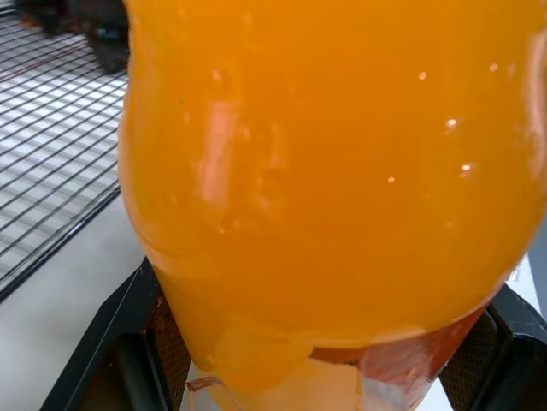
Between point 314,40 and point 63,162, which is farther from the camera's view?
point 63,162

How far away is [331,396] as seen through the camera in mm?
61

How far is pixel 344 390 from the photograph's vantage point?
0.06 m

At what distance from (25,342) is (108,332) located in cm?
9.8

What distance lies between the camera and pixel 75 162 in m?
0.21

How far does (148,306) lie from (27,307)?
110mm

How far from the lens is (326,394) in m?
0.06

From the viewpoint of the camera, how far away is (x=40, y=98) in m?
0.25

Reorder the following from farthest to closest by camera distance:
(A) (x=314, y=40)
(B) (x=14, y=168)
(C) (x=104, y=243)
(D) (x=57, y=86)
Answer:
1. (D) (x=57, y=86)
2. (B) (x=14, y=168)
3. (C) (x=104, y=243)
4. (A) (x=314, y=40)

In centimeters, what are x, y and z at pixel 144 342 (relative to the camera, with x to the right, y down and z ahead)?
(-2.3, 2.4, 6.0)

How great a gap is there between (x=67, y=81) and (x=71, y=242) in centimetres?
17.4

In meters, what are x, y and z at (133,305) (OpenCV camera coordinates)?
(-0.026, 0.018, 0.064)

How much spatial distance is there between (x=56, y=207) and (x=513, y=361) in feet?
0.66

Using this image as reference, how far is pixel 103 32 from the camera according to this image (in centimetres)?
25.2

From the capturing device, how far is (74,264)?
15.5cm

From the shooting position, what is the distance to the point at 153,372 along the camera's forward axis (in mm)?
63

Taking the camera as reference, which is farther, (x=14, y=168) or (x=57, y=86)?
(x=57, y=86)

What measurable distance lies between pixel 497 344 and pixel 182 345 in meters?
0.06

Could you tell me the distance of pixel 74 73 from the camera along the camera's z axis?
281 millimetres

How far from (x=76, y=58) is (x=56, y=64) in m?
0.02

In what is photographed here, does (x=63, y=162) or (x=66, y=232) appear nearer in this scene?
(x=66, y=232)

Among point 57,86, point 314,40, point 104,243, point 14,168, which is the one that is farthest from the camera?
point 57,86

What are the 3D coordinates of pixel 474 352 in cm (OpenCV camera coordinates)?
(4.0, 2.9, 6.7)
